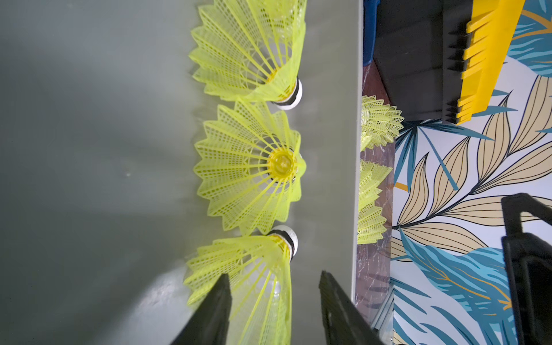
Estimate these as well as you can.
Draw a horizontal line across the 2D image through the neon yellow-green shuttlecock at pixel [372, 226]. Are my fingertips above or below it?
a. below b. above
a.
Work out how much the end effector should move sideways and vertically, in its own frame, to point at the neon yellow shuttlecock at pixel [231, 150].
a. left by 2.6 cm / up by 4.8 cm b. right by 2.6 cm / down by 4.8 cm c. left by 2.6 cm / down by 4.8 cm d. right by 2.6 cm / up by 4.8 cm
a.
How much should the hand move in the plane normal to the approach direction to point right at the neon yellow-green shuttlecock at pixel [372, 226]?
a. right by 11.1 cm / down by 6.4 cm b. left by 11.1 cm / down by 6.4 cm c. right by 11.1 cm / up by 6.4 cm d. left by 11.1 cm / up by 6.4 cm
a.
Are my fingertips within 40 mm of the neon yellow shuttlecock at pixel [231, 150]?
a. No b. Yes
a.
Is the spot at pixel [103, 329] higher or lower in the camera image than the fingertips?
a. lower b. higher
a.
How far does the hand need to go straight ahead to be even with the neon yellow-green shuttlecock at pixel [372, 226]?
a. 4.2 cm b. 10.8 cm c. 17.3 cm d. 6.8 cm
b.
